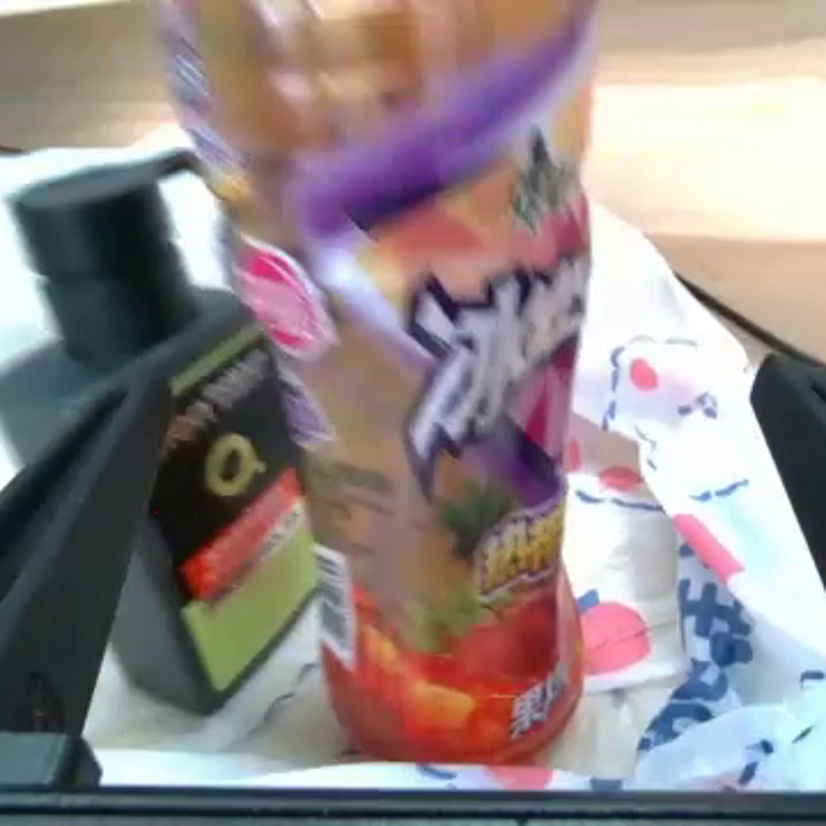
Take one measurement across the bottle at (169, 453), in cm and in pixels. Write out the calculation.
Actual size ≈ 13.5 cm
Edges: (37, 186), (268, 653)
Apparent size = √((268 − 37)² + (653 − 186)²) = 521 px
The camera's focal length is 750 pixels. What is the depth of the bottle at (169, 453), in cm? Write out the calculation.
Distance from the camera = focal length × actual size / apparent size = 750 × 13.5 / 521 = 19.4 cm
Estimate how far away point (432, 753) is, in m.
0.16
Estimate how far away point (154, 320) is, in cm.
16.5
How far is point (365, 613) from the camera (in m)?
0.16
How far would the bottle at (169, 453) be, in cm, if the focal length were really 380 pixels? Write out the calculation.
Distance from the camera = focal length × actual size / apparent size = 380 × 13.5 / 521 = 9.8 cm
